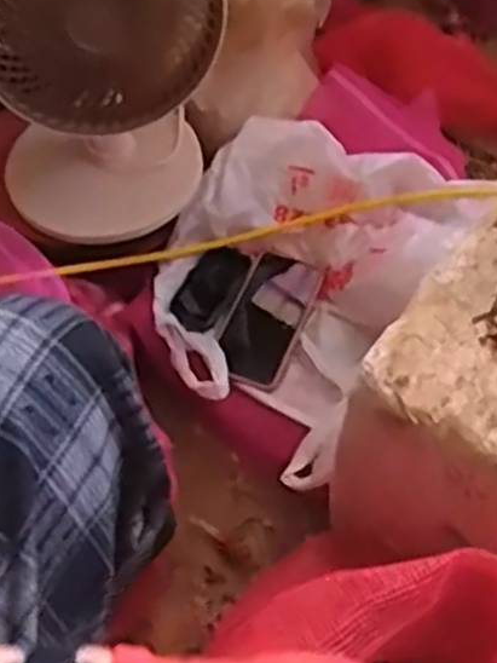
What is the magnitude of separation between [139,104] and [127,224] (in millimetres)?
158

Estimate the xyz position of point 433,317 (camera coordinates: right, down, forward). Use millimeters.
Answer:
(136, -10, 645)

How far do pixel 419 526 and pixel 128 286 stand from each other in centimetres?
42.6

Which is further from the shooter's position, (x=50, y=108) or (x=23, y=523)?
(x=50, y=108)

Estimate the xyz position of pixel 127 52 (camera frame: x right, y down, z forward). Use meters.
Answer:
(-0.110, -0.255, 0.803)

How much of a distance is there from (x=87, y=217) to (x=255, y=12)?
299mm

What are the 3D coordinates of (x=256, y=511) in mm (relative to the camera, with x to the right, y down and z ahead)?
(9, 178, 893)

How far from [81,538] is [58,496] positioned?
28 mm

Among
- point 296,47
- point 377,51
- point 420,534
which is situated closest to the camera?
point 420,534

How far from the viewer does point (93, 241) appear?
96.1cm

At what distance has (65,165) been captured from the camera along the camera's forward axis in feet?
3.233

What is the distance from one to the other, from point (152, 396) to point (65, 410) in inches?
19.01

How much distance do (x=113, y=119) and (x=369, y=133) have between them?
0.340 metres

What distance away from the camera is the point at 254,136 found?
99.9 cm

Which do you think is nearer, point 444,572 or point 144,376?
point 444,572

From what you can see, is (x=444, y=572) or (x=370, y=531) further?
(x=370, y=531)

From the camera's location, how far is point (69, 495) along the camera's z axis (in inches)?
18.51

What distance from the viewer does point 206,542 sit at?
87.7 cm

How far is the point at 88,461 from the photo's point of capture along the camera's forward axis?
483 millimetres

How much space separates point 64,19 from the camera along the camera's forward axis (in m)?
0.771

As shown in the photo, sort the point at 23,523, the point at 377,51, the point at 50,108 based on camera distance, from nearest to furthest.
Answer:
the point at 23,523
the point at 50,108
the point at 377,51

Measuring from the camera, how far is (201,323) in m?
0.953

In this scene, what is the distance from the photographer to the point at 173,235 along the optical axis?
0.977 m
